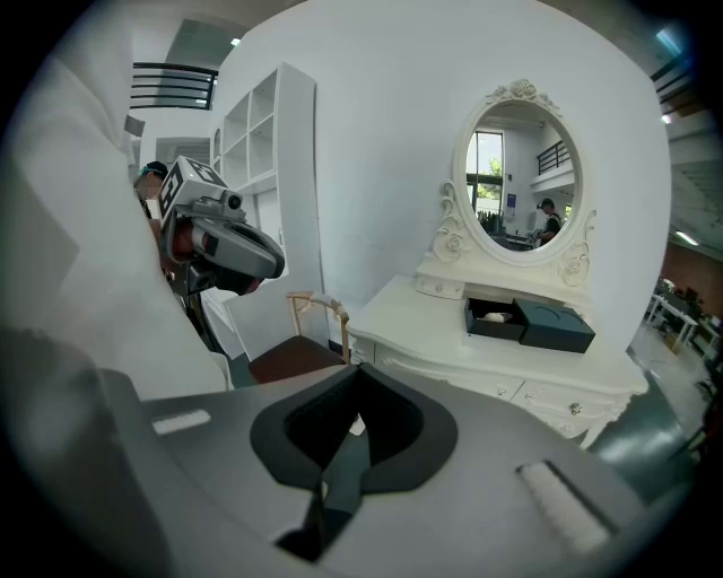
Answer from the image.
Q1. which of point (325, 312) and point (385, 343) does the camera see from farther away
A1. point (325, 312)

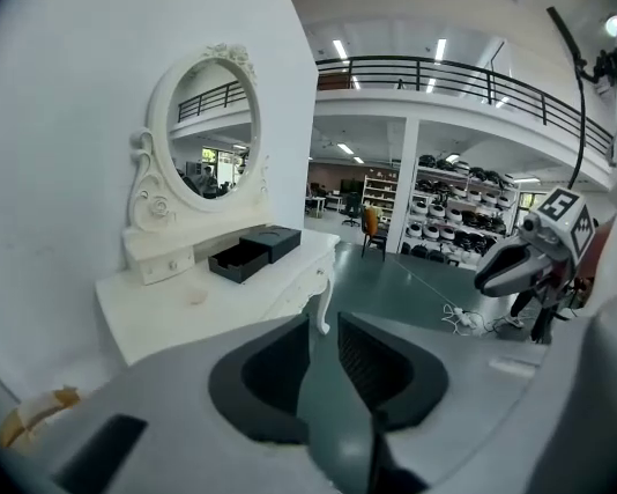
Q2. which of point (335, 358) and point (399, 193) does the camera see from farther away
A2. point (399, 193)

